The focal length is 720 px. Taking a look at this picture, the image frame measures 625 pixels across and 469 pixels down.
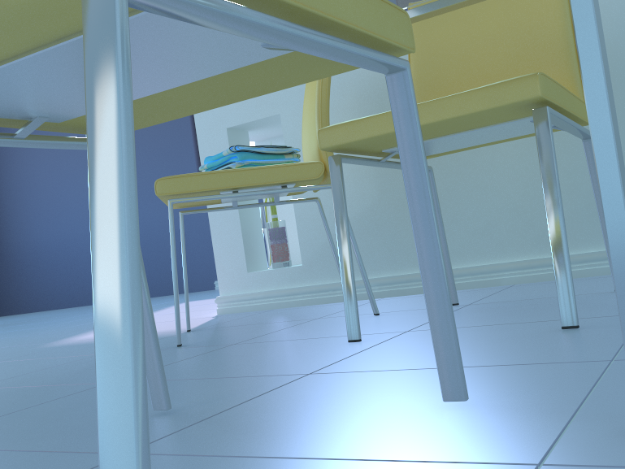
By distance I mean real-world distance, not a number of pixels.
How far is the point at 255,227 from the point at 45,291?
4.25 m

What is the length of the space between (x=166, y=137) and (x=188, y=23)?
16.6 ft

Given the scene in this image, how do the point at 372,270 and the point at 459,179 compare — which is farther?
the point at 372,270

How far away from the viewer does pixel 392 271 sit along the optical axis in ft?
7.05

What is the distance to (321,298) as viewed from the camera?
2.26 metres

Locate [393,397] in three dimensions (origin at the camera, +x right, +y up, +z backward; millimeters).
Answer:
(86, -173, -769)

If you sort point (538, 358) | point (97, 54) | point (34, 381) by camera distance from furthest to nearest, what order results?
point (34, 381) → point (538, 358) → point (97, 54)

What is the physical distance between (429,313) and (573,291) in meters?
0.45

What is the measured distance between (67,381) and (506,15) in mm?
1119

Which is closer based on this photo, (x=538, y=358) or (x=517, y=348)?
(x=538, y=358)

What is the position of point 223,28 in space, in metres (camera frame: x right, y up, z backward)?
(-0.05, 0.13, -0.44)

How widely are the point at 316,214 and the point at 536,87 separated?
4.13 ft

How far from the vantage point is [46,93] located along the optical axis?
1.97 feet

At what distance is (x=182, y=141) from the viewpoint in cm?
532

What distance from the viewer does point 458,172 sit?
203 centimetres

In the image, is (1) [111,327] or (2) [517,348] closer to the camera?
(1) [111,327]

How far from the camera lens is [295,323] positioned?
68.7 inches

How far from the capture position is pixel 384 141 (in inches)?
49.2

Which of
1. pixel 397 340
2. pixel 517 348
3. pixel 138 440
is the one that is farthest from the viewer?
pixel 397 340

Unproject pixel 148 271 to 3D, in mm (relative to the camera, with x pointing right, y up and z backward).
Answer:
(-1273, -290, -5552)

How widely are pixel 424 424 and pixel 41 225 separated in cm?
601

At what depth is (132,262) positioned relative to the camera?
1.03 ft

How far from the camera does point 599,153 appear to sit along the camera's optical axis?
517 mm
